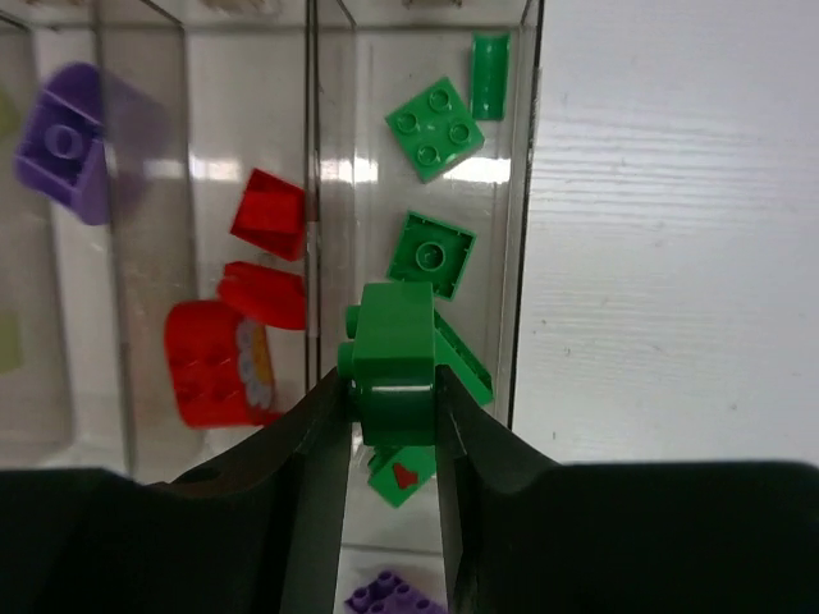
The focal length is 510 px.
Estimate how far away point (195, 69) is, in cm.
23.7
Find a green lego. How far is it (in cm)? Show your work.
Pixel: (437, 131)
Edges: (414, 97), (456, 163)
Span in pixels = sqrt((456 - 414)^2 + (163 - 97)^2) = 78 px
Real span ≈ 3.2 cm
Depth = focal length * real span / span in pixels = 510 * 3.2 / 78 = 20.9 cm
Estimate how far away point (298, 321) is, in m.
0.228
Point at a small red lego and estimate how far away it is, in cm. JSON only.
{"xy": [269, 294], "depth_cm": 22.6}
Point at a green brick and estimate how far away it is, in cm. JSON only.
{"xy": [413, 461], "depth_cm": 23.1}
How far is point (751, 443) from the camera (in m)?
0.246
